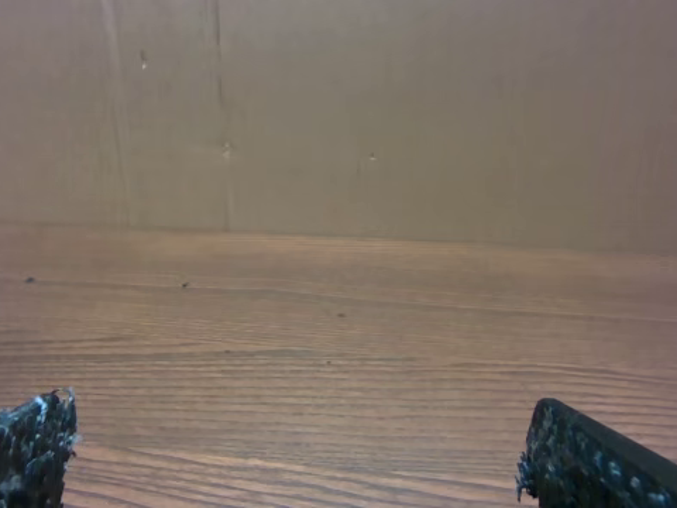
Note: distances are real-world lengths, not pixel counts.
d(the point at (523, 395), the point at (358, 361)) = 13 centimeters
the point at (397, 436) depth estimate = 33 centimeters
distance the point at (663, 346) to the point at (397, 436) = 29 centimeters
the point at (358, 361) distance from lens = 40 centimeters
spatial distance the point at (632, 92) to the point at (69, 68) = 69 centimeters
depth to the point at (69, 68) = 56 centimeters
the point at (523, 395) depth (from camera) = 37 centimeters
deeper object, the point at (632, 92) vs the point at (663, 346) = the point at (632, 92)
